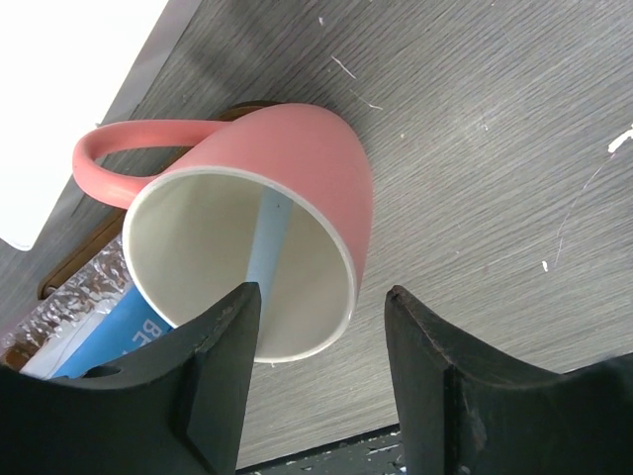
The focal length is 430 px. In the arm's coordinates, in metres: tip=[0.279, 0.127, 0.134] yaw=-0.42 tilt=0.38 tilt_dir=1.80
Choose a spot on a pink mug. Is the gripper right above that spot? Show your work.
Pink mug: pixel (288, 148)
Where the gripper would land: (372, 162)
Offset right in the picture ≈ -0.012 m
Offset up in the picture ≈ 0.048 m
Picture right, in the arm's axes = (cos(yaw), sin(yaw)) = (cos(-0.42), sin(-0.42)) = (0.913, -0.408)
Picture up, in the arm's axes = (-sin(yaw), cos(yaw)) = (0.408, 0.913)
Move = offset right × picture right + offset up × picture up = -0.012 × (0.913, -0.408) + 0.048 × (0.408, 0.913) = (0.009, 0.049) m
New position = tip + move = (0.279, 0.127) + (0.009, 0.049) = (0.288, 0.176) m
Length of the move = √(0.009² + 0.049²) = 0.050 m
Lined up (within 0.02 m)? 0.050 ≥ 0.02, so no
